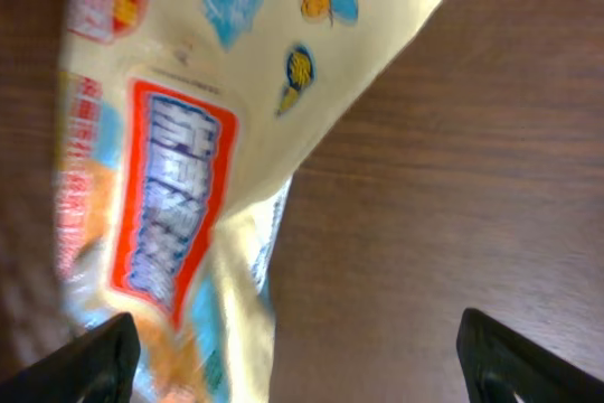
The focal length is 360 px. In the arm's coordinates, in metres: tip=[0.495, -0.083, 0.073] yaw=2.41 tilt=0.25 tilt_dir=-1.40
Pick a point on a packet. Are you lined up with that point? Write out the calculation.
Packet: pixel (211, 84)
Where the gripper would land: (331, 231)
Error right in the image ≈ -0.033 m
Error up in the image ≈ 0.062 m
Image right, in the arm's axes = (cos(yaw), sin(yaw)) = (cos(2.41), sin(2.41)) = (-0.744, 0.668)
Image up, in the arm's axes = (-sin(yaw), cos(yaw)) = (-0.668, -0.744)
Move = error right × image right + error up × image up = -0.033 × (-0.744, 0.668) + 0.062 × (-0.668, -0.744) = (-0.017, -0.068) m
Target = tip + move = (0.495, -0.083) + (-0.017, -0.068) = (0.478, -0.151) m
Distance to move = √((-0.017)² + (-0.068)²) = 0.070 m
Lined up (within 0.02 m)? 0.070 ≥ 0.02, so no
